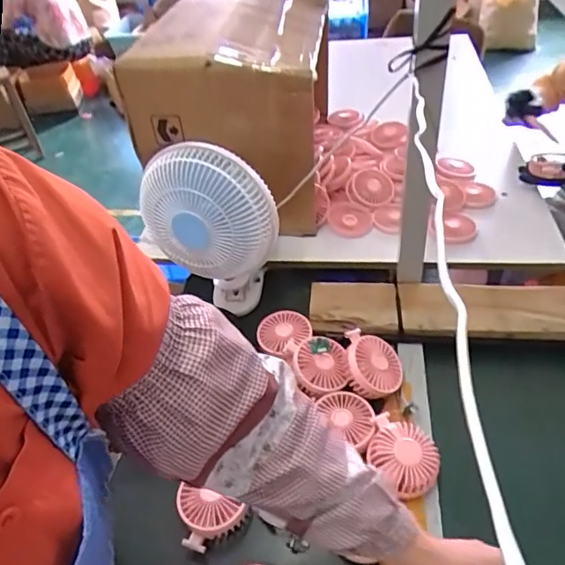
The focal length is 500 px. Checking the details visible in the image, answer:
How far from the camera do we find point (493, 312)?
0.836m

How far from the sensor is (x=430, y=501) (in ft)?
2.105

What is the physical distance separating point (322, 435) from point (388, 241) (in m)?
0.614

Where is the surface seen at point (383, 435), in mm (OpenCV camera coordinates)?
(132, 200, 657)

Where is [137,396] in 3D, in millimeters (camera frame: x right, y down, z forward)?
(-91, 71, 316)

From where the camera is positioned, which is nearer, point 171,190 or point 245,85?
point 171,190

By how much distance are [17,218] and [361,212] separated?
2.909 ft

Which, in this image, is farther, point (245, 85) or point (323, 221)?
point (323, 221)

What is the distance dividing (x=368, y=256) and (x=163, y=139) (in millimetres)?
430

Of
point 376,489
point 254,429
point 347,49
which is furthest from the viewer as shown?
point 347,49

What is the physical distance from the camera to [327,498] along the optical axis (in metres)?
0.428

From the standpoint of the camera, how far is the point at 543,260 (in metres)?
0.904

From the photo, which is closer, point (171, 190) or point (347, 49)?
point (171, 190)

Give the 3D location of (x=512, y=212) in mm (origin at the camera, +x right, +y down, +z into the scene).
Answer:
(475, -144, 1034)

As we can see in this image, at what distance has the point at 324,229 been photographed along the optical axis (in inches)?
39.80

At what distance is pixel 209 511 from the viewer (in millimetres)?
626

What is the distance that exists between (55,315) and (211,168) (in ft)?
1.541

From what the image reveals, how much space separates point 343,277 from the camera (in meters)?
0.935

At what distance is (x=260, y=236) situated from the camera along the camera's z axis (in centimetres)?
71.9

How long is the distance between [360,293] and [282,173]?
0.938 ft

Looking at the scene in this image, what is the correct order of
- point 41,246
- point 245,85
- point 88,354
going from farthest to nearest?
1. point 245,85
2. point 88,354
3. point 41,246

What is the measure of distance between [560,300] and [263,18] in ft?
2.459

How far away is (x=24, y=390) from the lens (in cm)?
23.2
